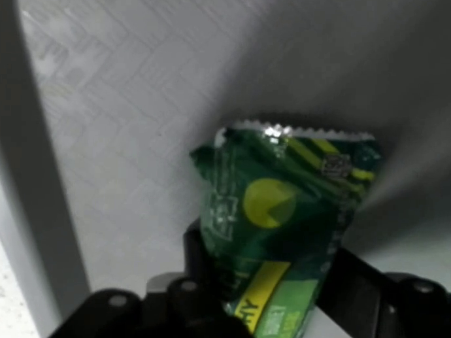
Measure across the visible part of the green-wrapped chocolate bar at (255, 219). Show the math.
Real span ~ 4.2 cm
Edge pixels: (205, 196), (333, 255)
Span in the image = sqrt((333 - 205)**2 + (255 - 196)**2) = 141 px
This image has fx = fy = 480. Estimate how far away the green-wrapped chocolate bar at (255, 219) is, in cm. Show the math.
Distance from the camera = focal length * real span / span in the image = 480 * 4.2 / 141 = 14.3 cm
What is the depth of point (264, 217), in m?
0.135
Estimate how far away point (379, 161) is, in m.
0.136
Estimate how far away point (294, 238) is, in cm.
13.9
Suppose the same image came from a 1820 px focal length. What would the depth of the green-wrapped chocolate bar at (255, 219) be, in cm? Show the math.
Distance from the camera = focal length * real span / span in the image = 1820 * 4.2 / 141 = 54.2 cm
